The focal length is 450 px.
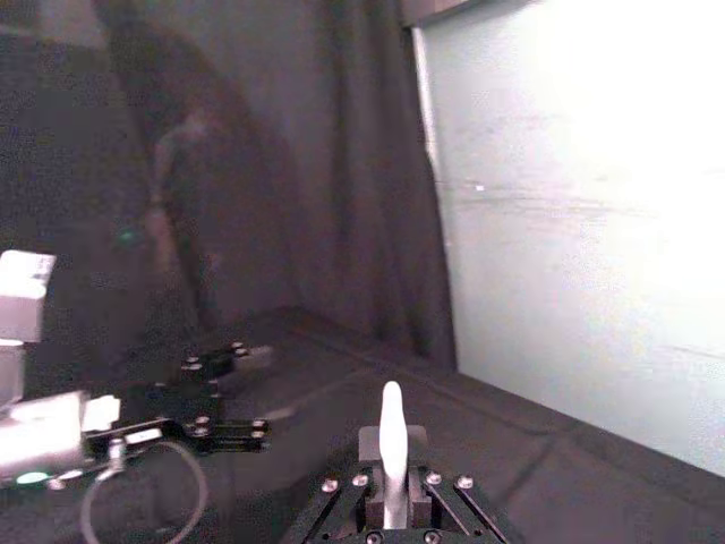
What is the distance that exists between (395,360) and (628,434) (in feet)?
1.46

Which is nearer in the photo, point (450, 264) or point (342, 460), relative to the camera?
point (342, 460)

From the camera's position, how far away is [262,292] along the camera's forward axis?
888 mm

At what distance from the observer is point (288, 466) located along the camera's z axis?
0.45m

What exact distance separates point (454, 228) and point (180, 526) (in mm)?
695

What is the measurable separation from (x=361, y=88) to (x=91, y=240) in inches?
21.09

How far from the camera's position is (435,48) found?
808mm

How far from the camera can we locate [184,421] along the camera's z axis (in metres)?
0.35

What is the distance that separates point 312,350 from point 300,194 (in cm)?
31.6

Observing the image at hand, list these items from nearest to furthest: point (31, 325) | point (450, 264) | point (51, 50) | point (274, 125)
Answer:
point (31, 325) → point (51, 50) → point (274, 125) → point (450, 264)

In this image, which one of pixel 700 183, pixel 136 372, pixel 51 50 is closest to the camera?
pixel 700 183

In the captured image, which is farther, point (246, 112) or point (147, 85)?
point (246, 112)

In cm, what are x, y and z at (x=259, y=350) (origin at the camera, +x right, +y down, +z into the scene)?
(-9.7, 7.4, 42.3)

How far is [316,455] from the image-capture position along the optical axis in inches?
17.98

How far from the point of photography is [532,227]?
76.6 cm

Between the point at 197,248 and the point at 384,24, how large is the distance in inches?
20.72

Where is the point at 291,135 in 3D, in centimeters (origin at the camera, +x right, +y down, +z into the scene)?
(-12.9, -25.1, 81.6)

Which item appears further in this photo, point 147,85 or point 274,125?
point 274,125

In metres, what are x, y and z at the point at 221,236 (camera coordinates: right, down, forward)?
(-0.259, -0.067, 0.821)

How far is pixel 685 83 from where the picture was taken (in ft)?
1.79

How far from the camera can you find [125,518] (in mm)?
412

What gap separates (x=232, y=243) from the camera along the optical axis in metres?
0.83

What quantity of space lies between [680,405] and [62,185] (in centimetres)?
99.7
